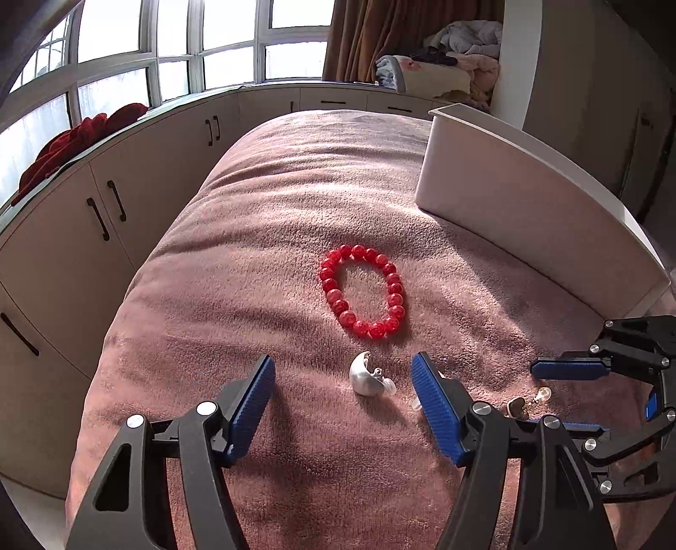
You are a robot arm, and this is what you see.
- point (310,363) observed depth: 13.7 cm
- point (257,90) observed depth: 103.3 cm
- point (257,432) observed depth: 11.0 cm
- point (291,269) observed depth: 18.1 cm
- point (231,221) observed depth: 21.1 cm
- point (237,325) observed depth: 14.7 cm
